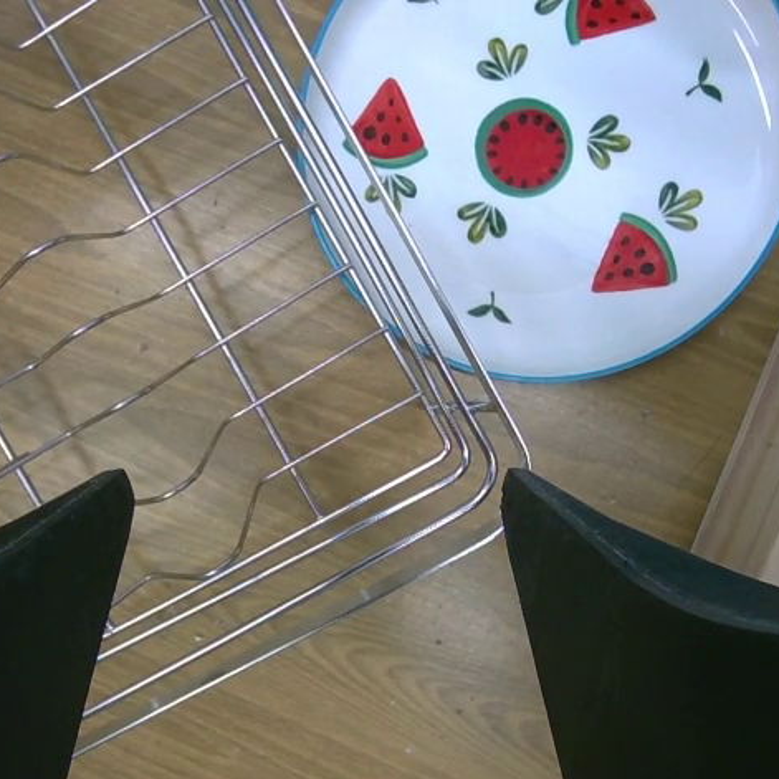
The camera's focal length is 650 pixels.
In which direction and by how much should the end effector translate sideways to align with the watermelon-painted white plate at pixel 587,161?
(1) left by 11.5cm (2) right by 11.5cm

(2)

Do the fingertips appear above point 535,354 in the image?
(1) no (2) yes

(1)

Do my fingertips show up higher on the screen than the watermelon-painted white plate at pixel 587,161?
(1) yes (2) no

(2)

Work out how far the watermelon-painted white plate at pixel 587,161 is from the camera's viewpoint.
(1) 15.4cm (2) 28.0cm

(2)

